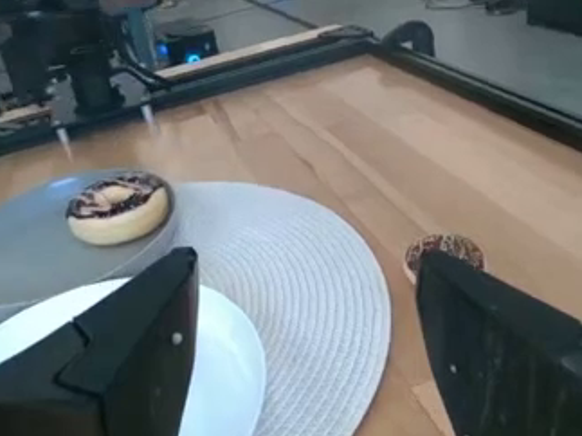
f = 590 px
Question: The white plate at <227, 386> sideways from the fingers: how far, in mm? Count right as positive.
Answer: -26

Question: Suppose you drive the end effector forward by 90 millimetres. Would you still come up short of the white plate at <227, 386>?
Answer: Yes.

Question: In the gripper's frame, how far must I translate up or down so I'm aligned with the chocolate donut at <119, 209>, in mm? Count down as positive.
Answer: 121

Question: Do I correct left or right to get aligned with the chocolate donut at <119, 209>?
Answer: left

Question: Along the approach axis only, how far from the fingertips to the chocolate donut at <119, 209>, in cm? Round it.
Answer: 32

